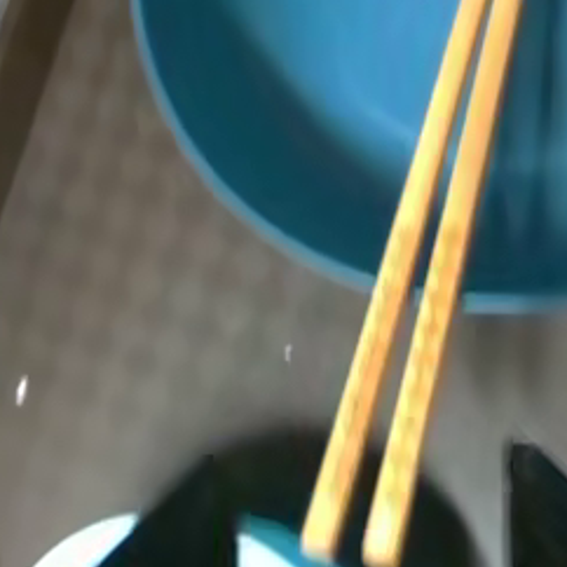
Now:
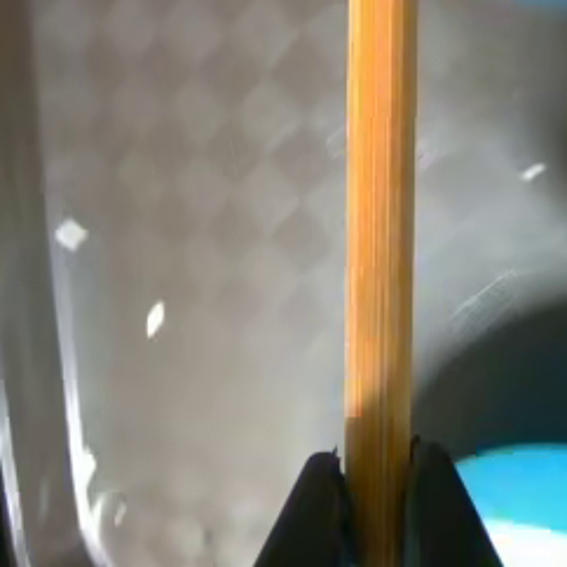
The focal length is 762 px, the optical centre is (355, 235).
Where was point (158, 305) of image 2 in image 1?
[23, 380]
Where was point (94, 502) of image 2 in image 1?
out of view
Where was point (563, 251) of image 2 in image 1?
[297, 400]
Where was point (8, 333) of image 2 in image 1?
out of view
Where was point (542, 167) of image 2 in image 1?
[293, 347]
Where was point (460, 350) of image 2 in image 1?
[219, 453]
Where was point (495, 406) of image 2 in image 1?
[231, 495]
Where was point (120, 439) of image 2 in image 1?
out of view
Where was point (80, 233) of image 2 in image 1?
out of view
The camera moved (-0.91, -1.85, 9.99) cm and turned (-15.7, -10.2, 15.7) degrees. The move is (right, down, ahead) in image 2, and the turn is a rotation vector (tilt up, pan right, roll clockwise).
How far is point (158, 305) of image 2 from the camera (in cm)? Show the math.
Same point in image 1: (23, 380)
Lens distortion: small
With the camera's turn undone = (23, 380) rotated by (15.7, 10.2, -15.7) degrees = (199, 229)
Parallax in y = 229 - 305 = -76 px
Pixels from centre = 229 - 235 = -6 px
Depth = (focal length × move down - pixels from centre × move ahead) / parallax = (762 × (-1.85) - (-6) × 9.99) / (-76) = (-1409.7 - (-59.94)) / (-76) = -1349.76 / (-76) = 17.8 cm
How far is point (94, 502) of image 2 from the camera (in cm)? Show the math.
Same point in image 1: out of view, so can't triangulate
Depth ≈ 21.8 cm
